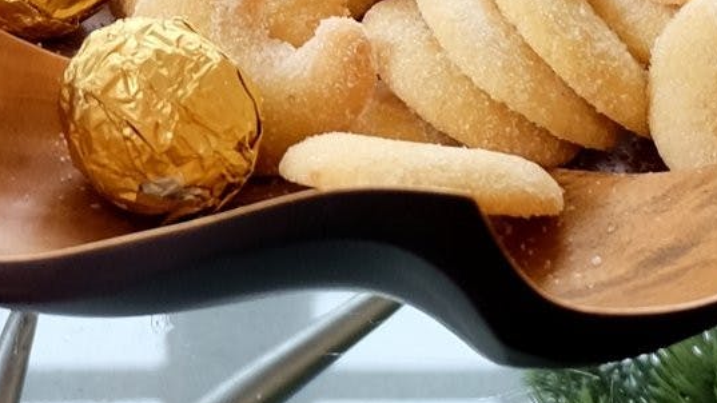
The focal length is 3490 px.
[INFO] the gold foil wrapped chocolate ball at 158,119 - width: 1.4 inches
